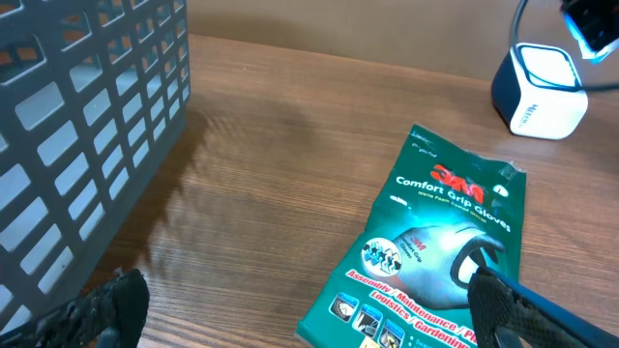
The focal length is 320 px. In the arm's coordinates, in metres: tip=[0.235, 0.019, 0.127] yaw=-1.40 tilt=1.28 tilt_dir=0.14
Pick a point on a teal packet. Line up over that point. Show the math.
Teal packet: pixel (443, 226)
Where the gripper would land: below the image
Gap right in the image ≈ 0.129 m
Gap up in the image ≈ 0.123 m
Image right, in the arm's axes = (cos(yaw), sin(yaw)) = (cos(-1.40), sin(-1.40)) = (0.170, -0.985)
Image up, in the arm's axes = (-sin(yaw), cos(yaw)) = (0.985, 0.170)
Move = gap right × image right + gap up × image up = 0.129 × (0.170, -0.985) + 0.123 × (0.985, 0.170) = (0.143, -0.106) m
New position = tip + move = (0.235, 0.019) + (0.143, -0.106) = (0.378, -0.087) m
Length of the move = √(0.143² + (-0.106)²) = 0.178 m
Lined up already (within 0.02 m)? 0.178 ≥ 0.02, so no
